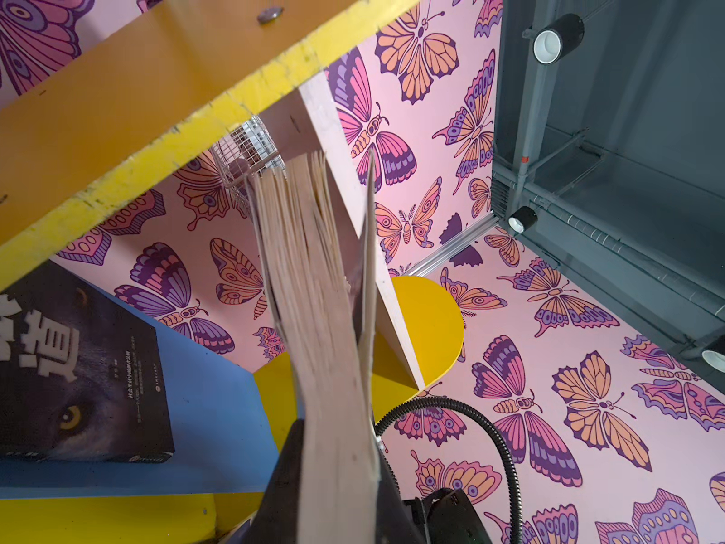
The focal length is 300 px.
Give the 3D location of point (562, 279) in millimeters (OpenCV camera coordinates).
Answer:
(543, 17, 903)

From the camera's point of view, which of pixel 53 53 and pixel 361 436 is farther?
pixel 53 53

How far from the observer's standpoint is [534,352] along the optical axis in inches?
32.51

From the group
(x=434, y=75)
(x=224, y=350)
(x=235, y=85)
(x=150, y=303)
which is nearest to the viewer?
(x=235, y=85)

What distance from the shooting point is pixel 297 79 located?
111 mm

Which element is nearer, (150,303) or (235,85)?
(235,85)

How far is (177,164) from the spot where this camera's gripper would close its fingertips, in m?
0.10

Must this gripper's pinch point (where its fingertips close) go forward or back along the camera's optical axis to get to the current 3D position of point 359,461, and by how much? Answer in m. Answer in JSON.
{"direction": "back", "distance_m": 0.028}

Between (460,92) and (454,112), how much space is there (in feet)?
0.12

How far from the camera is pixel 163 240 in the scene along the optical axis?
1.720ft

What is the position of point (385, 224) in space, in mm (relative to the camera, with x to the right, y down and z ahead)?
(55, -117, 809)

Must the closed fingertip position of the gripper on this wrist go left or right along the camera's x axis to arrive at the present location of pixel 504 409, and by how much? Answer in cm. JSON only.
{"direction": "right", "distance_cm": 34.4}

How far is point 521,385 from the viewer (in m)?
0.80

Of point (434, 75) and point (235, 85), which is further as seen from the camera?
point (434, 75)

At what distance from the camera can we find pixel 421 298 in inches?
22.94

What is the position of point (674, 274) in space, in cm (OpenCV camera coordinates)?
(178.4, 0.8, 196.9)

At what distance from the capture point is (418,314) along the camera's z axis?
0.57 metres

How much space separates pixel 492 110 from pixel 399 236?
1.192 ft

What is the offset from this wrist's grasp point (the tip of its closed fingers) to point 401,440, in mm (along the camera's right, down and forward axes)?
(103, 348, 695)

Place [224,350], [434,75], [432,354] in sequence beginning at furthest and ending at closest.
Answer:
[224,350], [434,75], [432,354]

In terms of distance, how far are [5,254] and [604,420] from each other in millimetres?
955

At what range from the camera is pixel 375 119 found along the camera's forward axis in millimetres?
613

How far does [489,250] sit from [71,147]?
1024 millimetres

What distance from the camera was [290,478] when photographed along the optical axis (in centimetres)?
6.8

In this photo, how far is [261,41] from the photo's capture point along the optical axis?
11.5 centimetres

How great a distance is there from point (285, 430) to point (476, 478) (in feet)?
1.52

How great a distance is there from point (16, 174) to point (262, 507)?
171 millimetres
